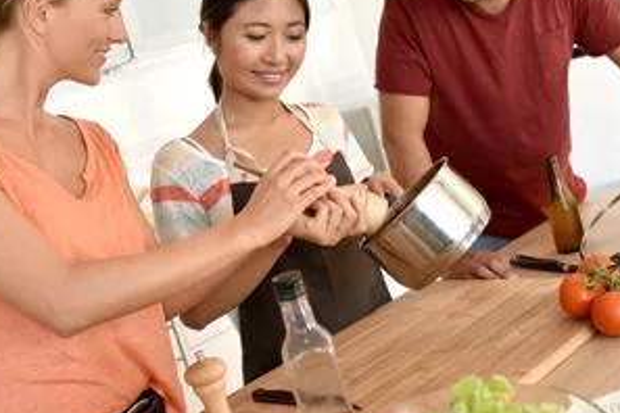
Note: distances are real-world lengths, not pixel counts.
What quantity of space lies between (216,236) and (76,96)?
2574 mm

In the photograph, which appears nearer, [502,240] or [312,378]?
[312,378]

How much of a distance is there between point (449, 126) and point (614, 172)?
6.66 ft

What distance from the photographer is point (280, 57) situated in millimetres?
1859

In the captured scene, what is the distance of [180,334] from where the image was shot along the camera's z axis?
3341mm

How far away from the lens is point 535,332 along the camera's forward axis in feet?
4.33

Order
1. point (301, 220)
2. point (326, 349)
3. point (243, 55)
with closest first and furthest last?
point (326, 349)
point (301, 220)
point (243, 55)

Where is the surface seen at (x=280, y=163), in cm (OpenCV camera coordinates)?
(-5, -7, 135)

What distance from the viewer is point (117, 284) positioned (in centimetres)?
123

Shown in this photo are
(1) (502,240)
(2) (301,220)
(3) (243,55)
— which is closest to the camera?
(2) (301,220)

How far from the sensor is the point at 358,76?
4717 millimetres

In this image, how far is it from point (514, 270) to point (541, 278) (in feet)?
0.42

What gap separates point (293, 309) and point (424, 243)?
0.95ft

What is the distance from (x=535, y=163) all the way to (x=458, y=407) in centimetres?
163

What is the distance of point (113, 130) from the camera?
3.83 metres

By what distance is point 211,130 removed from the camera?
1.92 meters

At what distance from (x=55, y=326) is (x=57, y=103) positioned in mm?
2583

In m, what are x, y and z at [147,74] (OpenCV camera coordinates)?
(-0.75, -0.61, 3.94)

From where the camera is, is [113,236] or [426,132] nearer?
[113,236]

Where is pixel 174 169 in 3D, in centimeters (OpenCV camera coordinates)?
(-29, -8, 184)

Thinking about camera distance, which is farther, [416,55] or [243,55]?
[416,55]

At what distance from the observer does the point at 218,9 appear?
73.1 inches

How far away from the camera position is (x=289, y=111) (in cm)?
203
